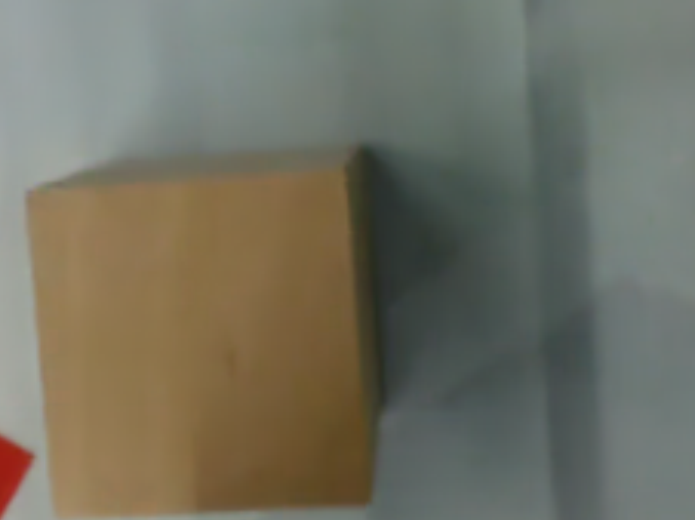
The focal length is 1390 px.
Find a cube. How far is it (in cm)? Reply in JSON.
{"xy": [201, 253], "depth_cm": 24.6}
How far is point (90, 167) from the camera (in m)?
0.303
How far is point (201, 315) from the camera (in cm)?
24.7
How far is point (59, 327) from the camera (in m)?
0.249
